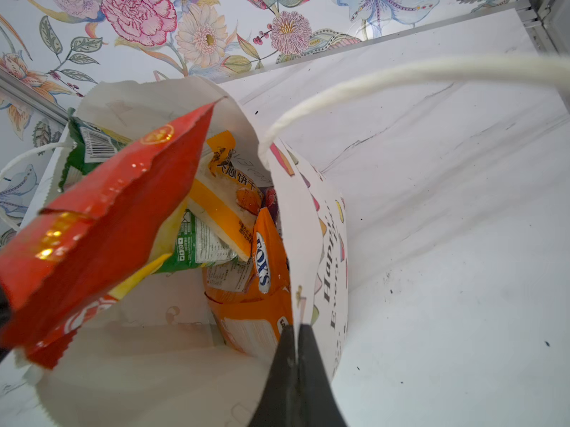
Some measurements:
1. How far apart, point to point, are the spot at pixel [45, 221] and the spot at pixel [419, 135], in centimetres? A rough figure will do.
About 43 cm.
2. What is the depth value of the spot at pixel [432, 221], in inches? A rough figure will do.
Roughly 13 in from the viewpoint.
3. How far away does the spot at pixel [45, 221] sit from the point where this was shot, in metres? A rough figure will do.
0.08 m or so.
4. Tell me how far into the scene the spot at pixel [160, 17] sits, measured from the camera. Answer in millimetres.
Estimated at 491 mm.
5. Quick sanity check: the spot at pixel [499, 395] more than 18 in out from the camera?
no
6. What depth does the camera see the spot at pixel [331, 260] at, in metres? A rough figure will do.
Roughly 0.19 m from the viewpoint.
